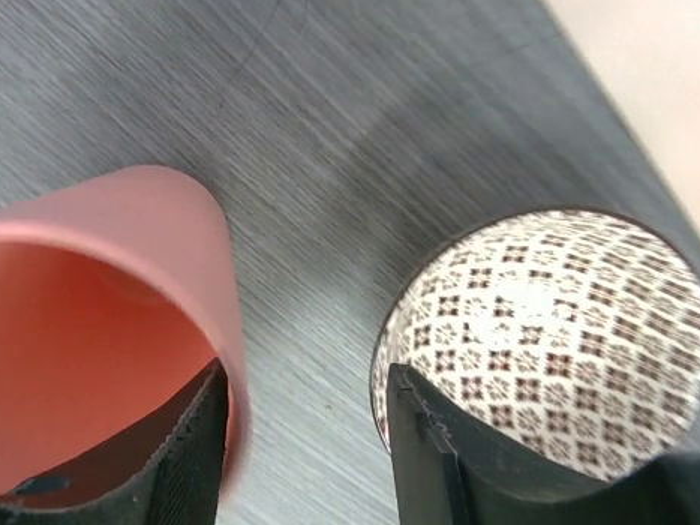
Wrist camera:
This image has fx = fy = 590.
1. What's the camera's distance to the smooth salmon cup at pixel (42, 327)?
18.5 cm
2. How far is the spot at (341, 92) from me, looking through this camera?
22.8 cm
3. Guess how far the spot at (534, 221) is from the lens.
18.6 cm
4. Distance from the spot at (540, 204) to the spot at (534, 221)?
6.1 cm
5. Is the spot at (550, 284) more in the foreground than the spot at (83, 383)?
No
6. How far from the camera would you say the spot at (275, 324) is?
25.2 cm
